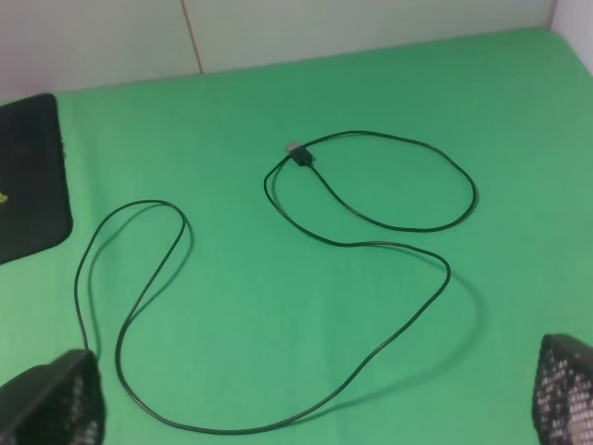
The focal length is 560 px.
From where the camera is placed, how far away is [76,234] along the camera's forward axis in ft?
1.624

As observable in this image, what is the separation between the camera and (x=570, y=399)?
0.107 meters

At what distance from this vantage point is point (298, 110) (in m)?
0.577

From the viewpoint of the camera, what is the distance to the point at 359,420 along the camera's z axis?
35.4 cm

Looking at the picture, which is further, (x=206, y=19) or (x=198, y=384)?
(x=206, y=19)

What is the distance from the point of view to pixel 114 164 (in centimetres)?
55.4

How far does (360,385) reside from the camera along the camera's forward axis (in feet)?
1.211

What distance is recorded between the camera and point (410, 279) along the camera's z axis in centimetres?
42.0

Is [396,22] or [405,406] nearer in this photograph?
[405,406]

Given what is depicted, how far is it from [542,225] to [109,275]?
1.140 feet

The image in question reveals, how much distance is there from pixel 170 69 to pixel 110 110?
81mm

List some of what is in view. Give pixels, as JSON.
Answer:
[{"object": "cable", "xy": [371, 243]}]

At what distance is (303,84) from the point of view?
1.992ft

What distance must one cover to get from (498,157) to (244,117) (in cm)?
25.3

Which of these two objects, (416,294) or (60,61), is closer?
(416,294)

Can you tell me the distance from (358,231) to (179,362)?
174mm

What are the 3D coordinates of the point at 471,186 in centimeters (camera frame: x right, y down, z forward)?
(15.0, -3.4, 47.7)

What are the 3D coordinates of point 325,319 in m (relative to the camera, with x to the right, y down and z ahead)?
(0.023, 0.068, 0.406)
